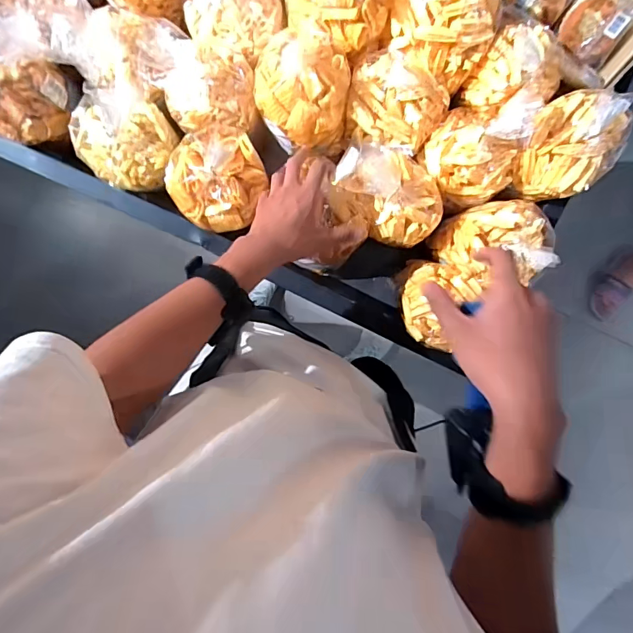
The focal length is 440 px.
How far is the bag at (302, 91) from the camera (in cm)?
57.7
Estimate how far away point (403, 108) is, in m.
0.545
